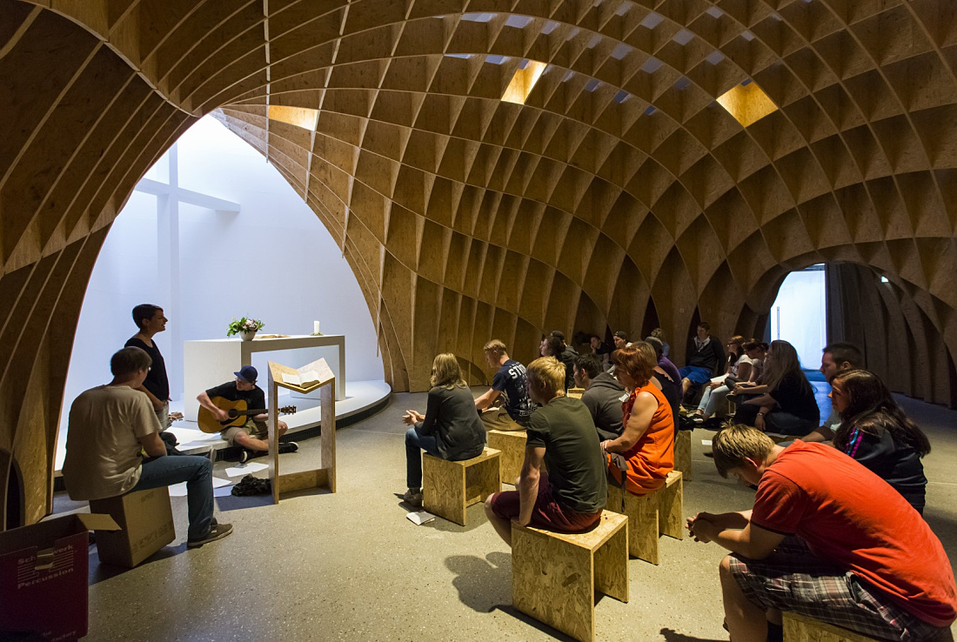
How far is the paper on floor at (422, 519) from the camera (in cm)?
504.7
